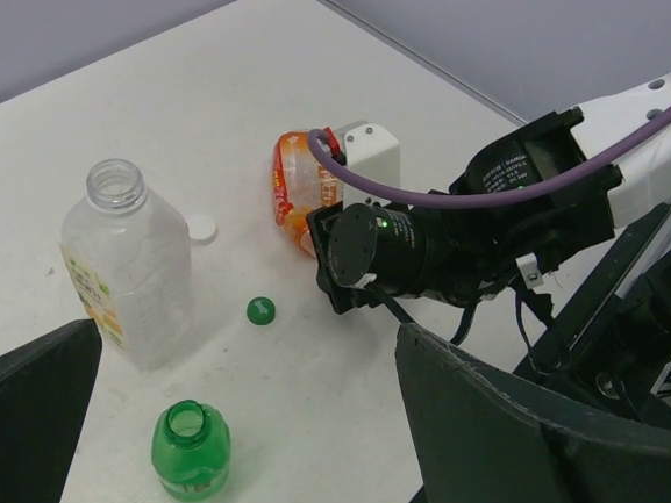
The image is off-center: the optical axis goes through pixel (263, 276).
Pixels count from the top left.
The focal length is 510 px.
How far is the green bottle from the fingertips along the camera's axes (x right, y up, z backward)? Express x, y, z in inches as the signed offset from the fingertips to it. (-1.6, -3.6, -6.8)
